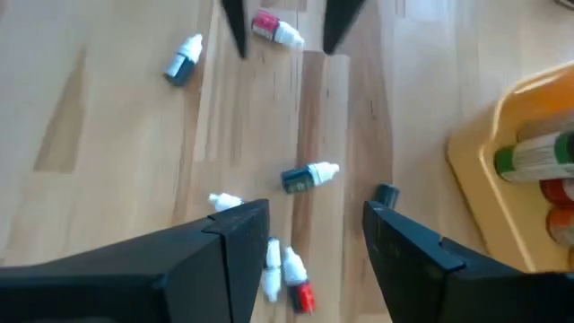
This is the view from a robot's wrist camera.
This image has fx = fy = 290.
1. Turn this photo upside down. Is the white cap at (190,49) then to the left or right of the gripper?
Right.
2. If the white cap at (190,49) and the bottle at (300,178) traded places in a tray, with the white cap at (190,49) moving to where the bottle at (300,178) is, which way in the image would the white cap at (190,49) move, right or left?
Right.
